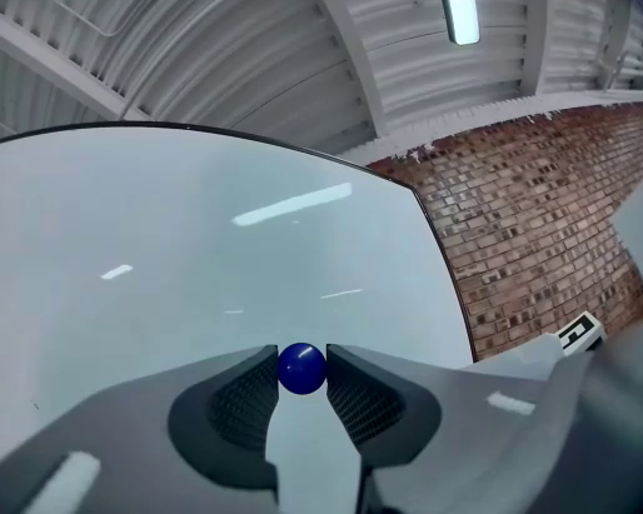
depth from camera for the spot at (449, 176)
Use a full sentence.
From the viewpoint of this photo, the spot at (449, 176) is 104.6cm away.
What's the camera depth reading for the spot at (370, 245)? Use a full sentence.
From where the picture was taken, the spot at (370, 245) is about 31.0cm away.
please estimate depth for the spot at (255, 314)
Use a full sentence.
From the viewpoint of this photo, the spot at (255, 314) is 18.8cm away.
